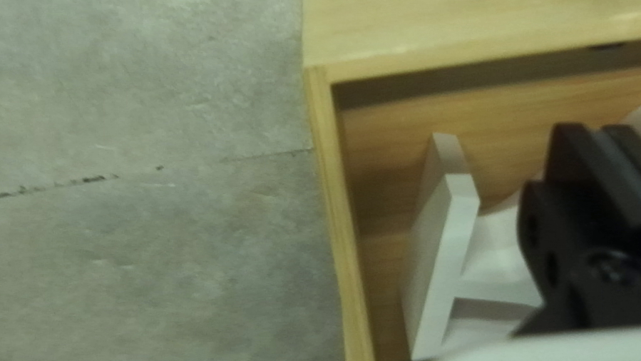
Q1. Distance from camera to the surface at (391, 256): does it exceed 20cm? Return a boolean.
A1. true

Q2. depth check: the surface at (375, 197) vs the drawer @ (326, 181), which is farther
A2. the surface at (375, 197)

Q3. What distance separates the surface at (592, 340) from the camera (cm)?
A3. 8.3cm

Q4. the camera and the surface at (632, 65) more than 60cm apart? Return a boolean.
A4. false

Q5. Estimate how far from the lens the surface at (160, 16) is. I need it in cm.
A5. 31.8cm

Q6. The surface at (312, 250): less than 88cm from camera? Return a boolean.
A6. true

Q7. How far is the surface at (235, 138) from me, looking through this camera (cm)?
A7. 35.3cm

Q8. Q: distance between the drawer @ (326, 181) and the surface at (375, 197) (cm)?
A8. 7.9cm

